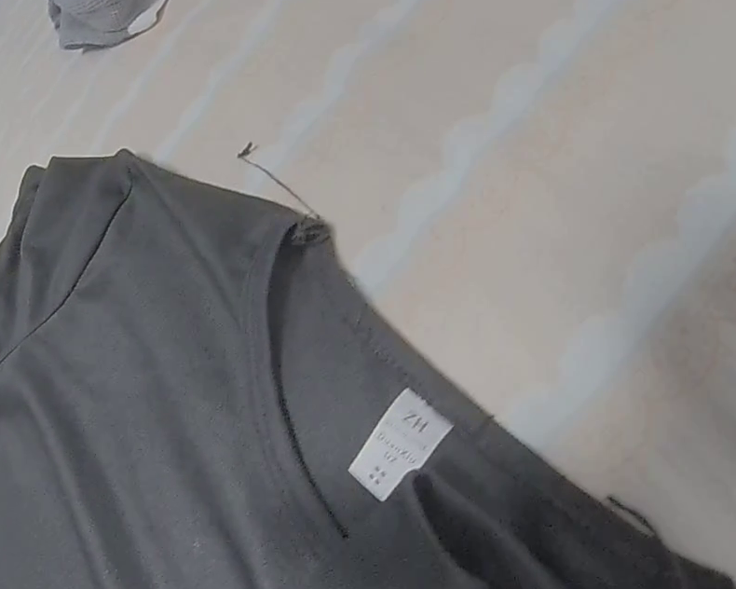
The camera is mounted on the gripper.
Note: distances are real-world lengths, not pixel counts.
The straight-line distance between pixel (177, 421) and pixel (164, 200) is 4.3 inches.
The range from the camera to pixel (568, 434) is 5.4 inches.
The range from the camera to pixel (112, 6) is 12.0 inches.
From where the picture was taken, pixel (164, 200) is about 8.8 inches away.
